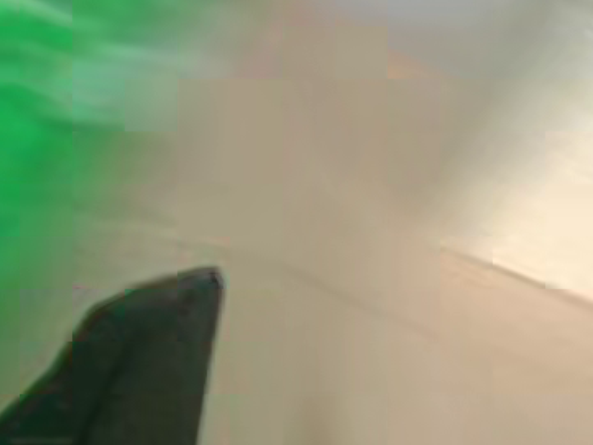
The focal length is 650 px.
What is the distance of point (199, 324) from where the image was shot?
0.304ft

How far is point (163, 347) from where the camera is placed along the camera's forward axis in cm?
7.7

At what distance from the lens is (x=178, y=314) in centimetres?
8.4

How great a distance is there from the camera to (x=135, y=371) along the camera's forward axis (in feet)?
0.227

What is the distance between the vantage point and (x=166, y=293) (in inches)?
3.43

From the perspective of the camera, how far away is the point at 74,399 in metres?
0.064

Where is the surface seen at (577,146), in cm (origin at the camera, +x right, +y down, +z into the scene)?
(12.1, -3.3, 26.9)

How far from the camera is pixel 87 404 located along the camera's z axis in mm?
63

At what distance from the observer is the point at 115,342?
71 mm

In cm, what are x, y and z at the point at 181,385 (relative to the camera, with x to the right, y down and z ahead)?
(-1.4, 2.1, 8.3)

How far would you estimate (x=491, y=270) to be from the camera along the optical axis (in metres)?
0.327

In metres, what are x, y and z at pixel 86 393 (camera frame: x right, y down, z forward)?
(-0.020, 0.017, 0.065)
